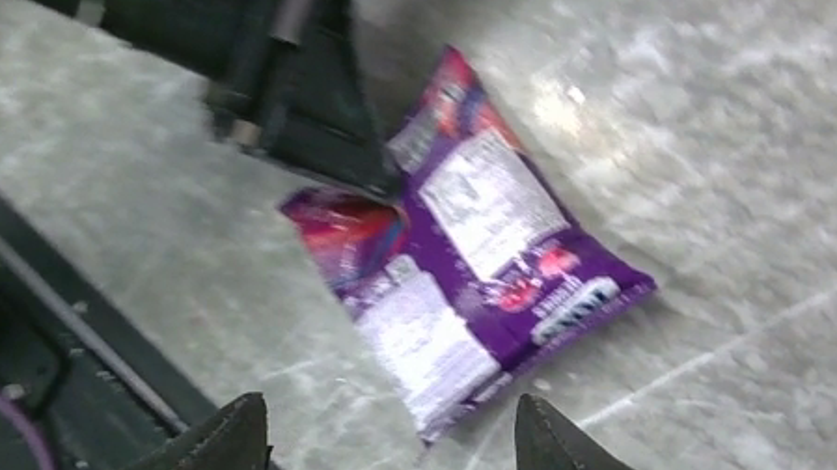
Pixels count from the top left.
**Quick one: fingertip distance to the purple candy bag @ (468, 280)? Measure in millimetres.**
about 197 mm

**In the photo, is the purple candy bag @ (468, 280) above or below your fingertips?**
above

